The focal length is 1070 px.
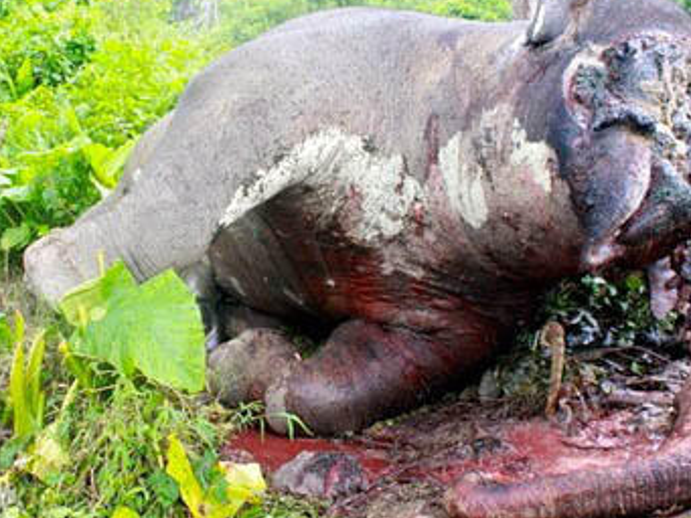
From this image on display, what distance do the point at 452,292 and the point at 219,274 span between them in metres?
0.97

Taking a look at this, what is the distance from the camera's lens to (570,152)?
278cm

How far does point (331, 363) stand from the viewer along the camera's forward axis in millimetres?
3428

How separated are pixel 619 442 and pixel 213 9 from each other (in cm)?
3263

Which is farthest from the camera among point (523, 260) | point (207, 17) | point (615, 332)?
point (207, 17)

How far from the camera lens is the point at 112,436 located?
2.80 metres

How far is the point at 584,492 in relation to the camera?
260 centimetres

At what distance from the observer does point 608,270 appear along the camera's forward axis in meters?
2.93

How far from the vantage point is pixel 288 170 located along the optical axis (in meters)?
3.29

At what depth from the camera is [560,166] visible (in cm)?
281

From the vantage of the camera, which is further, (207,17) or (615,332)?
(207,17)

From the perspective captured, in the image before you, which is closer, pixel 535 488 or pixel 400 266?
pixel 535 488

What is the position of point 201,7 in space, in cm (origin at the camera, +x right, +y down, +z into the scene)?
(-479, -840, 3513)

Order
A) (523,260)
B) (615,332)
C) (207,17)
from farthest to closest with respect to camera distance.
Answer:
(207,17)
(615,332)
(523,260)

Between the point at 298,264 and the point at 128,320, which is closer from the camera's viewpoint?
the point at 128,320

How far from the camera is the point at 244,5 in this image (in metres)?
26.3

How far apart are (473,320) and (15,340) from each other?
4.61 ft

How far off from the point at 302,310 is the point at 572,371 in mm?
939

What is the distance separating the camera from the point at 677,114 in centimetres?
281

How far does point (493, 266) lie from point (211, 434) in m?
0.96

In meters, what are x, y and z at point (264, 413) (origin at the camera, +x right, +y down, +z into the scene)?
(-0.26, 0.50, 3.46)

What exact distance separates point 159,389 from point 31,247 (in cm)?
108

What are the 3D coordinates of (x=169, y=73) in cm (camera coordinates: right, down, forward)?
(-115, -121, 687)
